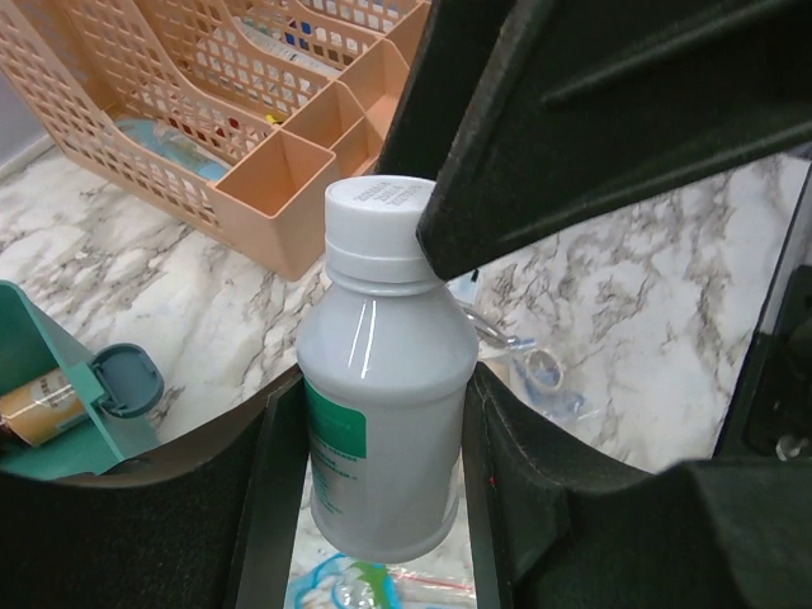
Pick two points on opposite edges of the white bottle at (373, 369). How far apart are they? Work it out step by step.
Physical size ≈ 4.0 cm
Edge pixels: (301, 369), (472, 369)
Apparent size = 472 - 301 = 171 px
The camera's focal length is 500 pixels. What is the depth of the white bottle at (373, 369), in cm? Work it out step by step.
Distance = focal length × physical size / apparent size = 500 × 4.0 / 171 = 11.7 cm
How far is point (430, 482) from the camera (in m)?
0.127
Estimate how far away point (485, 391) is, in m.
0.115
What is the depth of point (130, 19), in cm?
42.3
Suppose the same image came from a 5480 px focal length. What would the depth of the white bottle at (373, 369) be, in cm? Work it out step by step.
Distance = focal length × physical size / apparent size = 5480 × 4.0 / 171 = 128.2 cm
